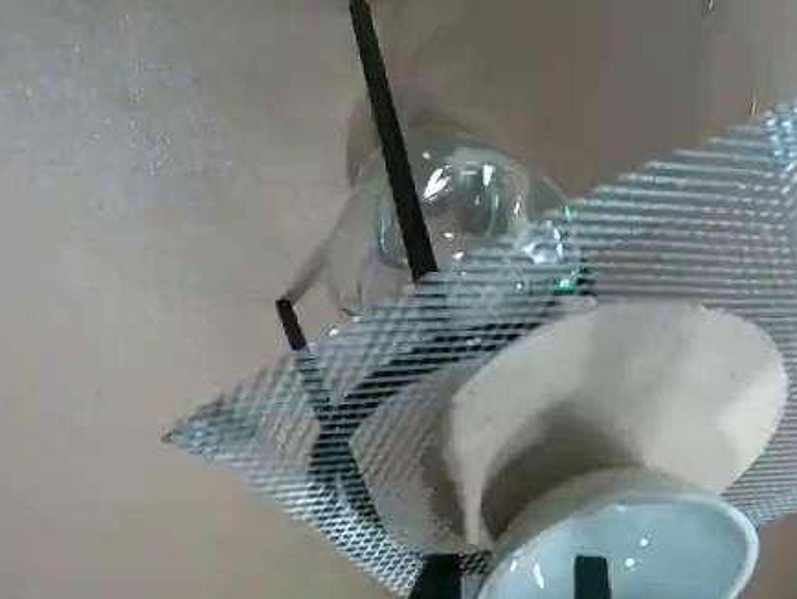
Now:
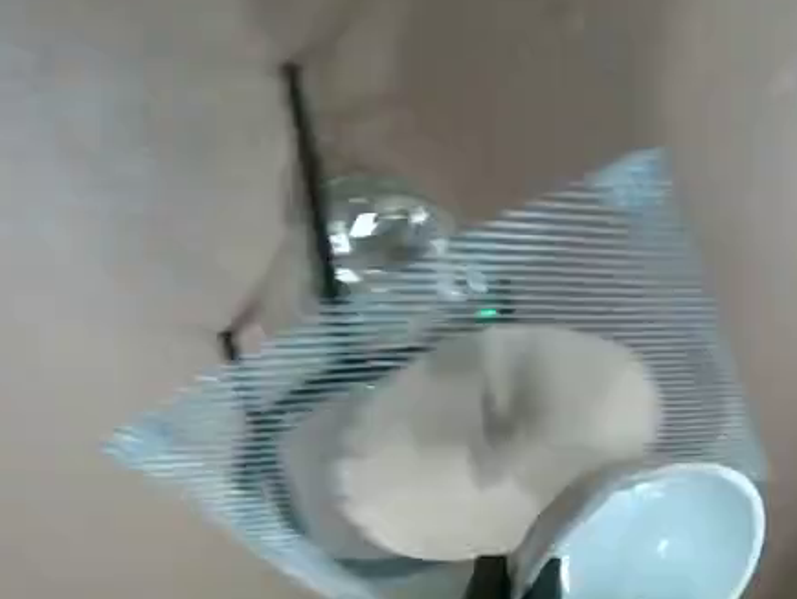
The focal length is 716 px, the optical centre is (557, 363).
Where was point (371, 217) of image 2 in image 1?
[441, 173]
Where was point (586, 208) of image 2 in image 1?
[738, 159]
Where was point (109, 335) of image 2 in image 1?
[162, 300]
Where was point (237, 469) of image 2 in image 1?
[311, 459]
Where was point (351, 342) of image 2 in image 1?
[446, 317]
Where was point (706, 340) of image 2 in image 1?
out of view
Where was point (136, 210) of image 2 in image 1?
[191, 164]
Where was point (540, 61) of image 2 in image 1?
out of view
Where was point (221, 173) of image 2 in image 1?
[281, 124]
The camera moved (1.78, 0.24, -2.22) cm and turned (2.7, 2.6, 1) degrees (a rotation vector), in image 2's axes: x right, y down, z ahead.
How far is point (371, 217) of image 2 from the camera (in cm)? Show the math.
Same point in image 1: (441, 173)
Lens distortion: small
With the camera's turn undone = (441, 173) rotated by (-2.7, -2.6, -1) degrees = (406, 210)
Disparity in x = 406 - 371 = 35 px
Pixels from centre = 406 - 557 = -151 px
Depth = (focal length * move right - pixels from centre * move ahead) / disparity = (716 * 1.78 - (-151) * (-2.22)) / 35 = (1274.48 - 335.22) / 35 = 939.26 / 35 = 26.8 cm
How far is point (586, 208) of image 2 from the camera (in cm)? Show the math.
Same point in image 1: (738, 159)
Lens distortion: small
With the camera's turn undone = (738, 159) rotated by (-2.7, -2.6, -1) degrees = (699, 194)
Disparity in x = 699 - 586 = 113 px
Pixels from centre = 699 - 557 = 142 px
Depth = (focal length * move right - pixels from centre * move ahead) / disparity = (716 * 1.78 - 142 * (-2.22)) / 113 = (1274.48 - (-315.24)) / 113 = 1589.72 / 113 = 14.1 cm
